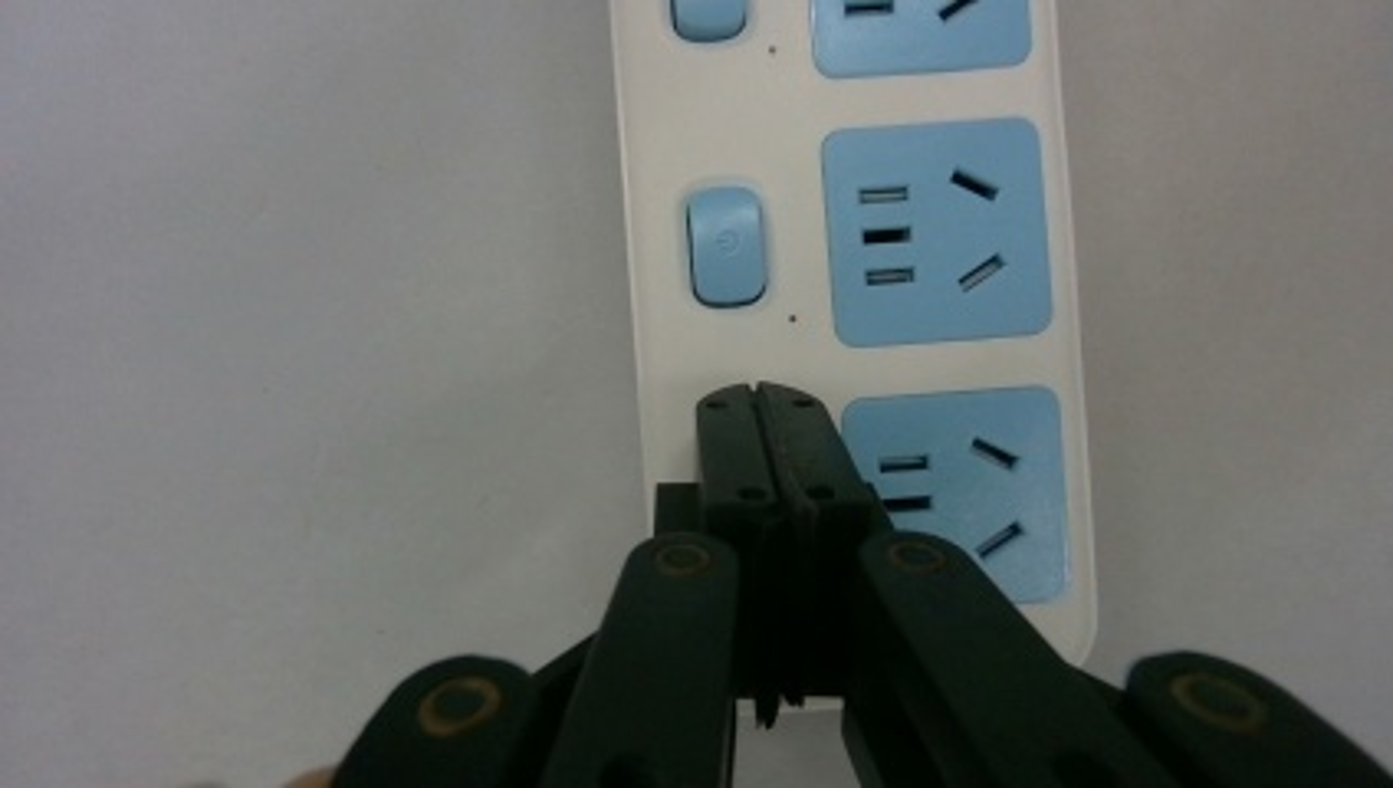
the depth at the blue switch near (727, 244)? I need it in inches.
That's 4.4 inches.

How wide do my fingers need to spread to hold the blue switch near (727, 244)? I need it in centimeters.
1.1 centimeters wide.

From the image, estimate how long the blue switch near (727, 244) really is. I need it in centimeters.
close to 1.8 centimeters

